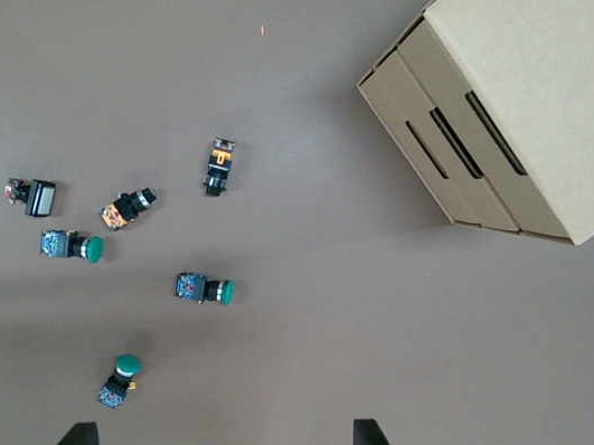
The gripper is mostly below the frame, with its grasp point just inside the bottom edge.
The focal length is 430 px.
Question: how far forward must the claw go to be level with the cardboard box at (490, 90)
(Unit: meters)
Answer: 0.211 m

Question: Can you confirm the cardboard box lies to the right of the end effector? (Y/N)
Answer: Y

